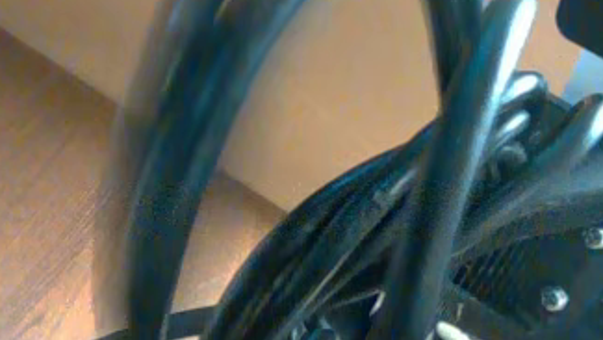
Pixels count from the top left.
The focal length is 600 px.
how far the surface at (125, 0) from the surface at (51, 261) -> The distance is about 36.7 centimetres.
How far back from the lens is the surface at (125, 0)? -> I'd estimate 80.9 centimetres.
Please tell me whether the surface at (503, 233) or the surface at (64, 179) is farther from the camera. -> The surface at (64, 179) is the farther one.
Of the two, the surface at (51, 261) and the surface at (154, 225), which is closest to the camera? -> The surface at (154, 225) is closer.
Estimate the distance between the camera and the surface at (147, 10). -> Estimated at 81.1 centimetres.
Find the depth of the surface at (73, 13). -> 82.7 centimetres.
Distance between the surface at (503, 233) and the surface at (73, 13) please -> About 80.6 centimetres.
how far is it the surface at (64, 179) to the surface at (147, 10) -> 25.5 centimetres or so.
